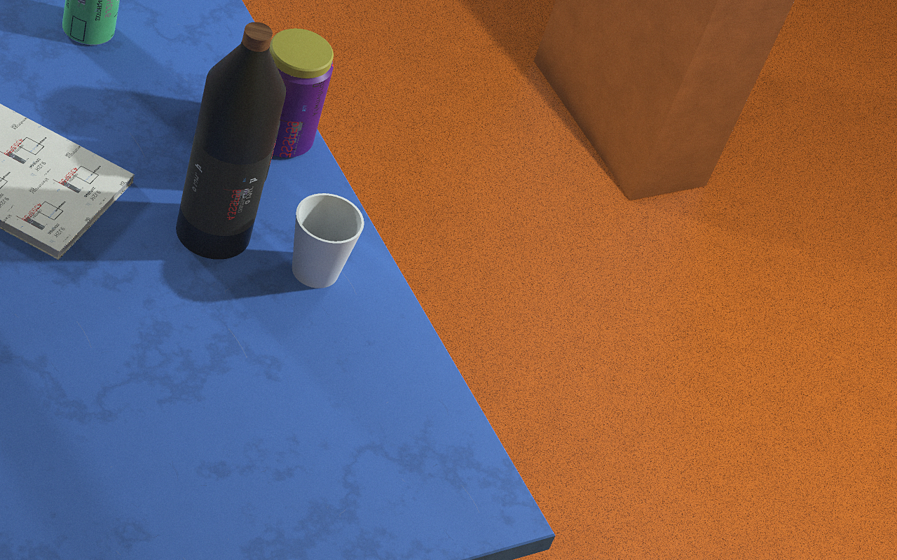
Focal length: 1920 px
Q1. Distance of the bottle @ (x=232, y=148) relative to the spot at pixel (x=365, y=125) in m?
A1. 1.45 m

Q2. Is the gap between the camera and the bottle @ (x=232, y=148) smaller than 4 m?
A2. Yes

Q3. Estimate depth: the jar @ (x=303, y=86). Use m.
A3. 2.28 m

